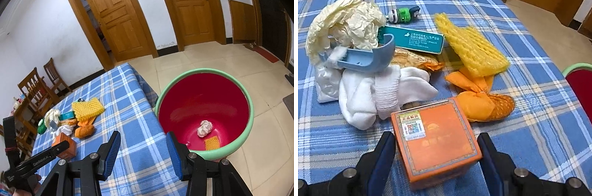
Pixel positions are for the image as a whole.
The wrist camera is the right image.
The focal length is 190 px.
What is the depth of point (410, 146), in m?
0.099
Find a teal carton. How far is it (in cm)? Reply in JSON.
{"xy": [416, 39], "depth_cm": 17.3}
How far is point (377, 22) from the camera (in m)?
0.151
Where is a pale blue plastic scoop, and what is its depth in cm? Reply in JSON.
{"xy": [366, 59], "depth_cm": 13.4}
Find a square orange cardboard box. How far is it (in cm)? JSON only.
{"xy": [437, 142], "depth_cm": 10.2}
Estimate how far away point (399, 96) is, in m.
0.147
